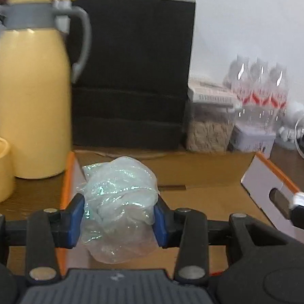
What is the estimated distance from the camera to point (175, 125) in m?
0.540

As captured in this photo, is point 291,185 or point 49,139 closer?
point 291,185

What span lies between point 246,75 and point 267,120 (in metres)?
0.134

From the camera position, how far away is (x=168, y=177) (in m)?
0.424

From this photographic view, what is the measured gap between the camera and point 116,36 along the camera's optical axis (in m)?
0.459

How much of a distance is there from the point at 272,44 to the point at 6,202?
2.340 feet

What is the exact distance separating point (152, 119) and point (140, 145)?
6.4 cm

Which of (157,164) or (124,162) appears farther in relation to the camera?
(157,164)

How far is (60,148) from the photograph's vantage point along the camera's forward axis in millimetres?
415

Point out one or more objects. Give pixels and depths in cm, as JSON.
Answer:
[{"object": "open cardboard box", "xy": [208, 198], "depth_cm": 41.9}]

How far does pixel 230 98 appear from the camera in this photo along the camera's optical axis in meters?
0.489

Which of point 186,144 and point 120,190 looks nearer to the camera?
point 120,190

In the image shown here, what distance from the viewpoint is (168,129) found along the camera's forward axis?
21.38 inches

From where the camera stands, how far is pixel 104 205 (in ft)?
0.428

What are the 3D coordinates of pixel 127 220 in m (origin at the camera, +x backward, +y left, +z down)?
(-0.128, 0.012, 0.036)

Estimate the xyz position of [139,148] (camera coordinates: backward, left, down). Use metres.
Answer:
(-0.558, 0.028, -0.008)

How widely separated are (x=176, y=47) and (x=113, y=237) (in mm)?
427

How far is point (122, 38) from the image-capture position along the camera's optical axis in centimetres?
46.2
